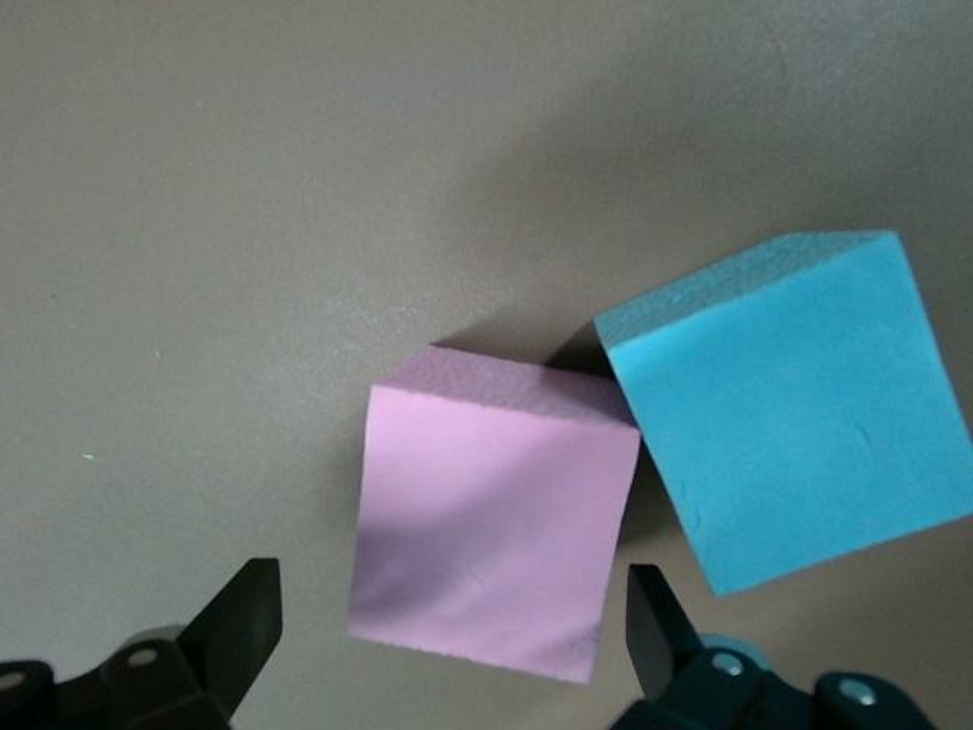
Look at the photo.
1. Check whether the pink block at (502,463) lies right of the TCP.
yes
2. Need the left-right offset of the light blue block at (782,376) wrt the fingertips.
right 6.9cm
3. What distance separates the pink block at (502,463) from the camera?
12.8cm
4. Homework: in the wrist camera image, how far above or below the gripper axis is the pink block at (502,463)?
up 4.6cm
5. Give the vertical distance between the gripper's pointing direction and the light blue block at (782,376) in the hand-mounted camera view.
up 6.5cm
